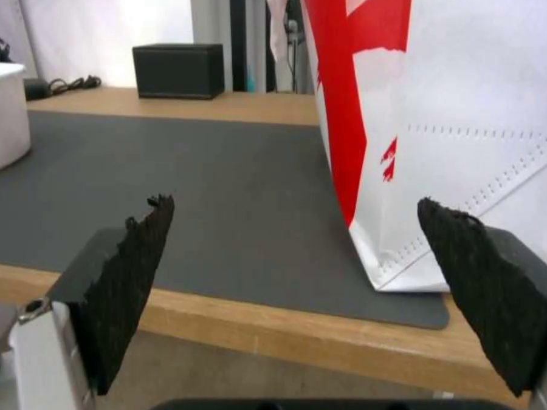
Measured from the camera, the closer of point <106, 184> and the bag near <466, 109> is the bag near <466, 109>.
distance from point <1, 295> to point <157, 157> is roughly 23.1 cm
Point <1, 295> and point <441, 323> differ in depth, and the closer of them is point <441, 323>.
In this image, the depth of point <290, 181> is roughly 38.4 cm.
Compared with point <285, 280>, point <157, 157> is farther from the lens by 20.4 cm.
